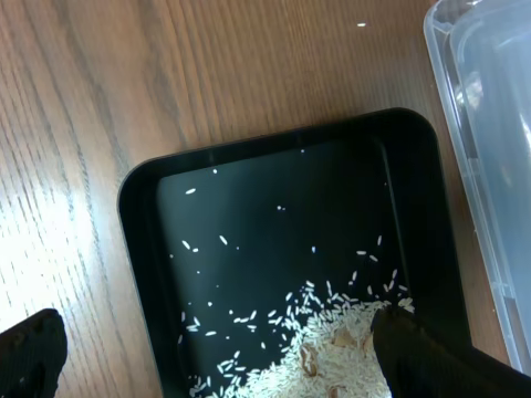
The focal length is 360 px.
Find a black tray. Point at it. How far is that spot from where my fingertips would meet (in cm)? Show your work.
Where the fingertips would meet: at (214, 326), depth ≈ 9.5 cm
Black tray: at (349, 171), depth ≈ 24.2 cm
Ahead = object depth - fingertip depth = 24.2 - 9.5 = 14.7 cm
Right of the fingertips ≈ 8.9 cm
Down from the fingertips ≈ -5.2 cm
Total distance = sqrt(ahead^2 + right^2 + down^2) = sqrt(14.7^2 + 8.9^2 + (-5.2)^2) = 18.0 cm
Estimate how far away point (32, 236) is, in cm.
22.8
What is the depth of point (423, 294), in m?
0.244
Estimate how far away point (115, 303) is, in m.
0.235
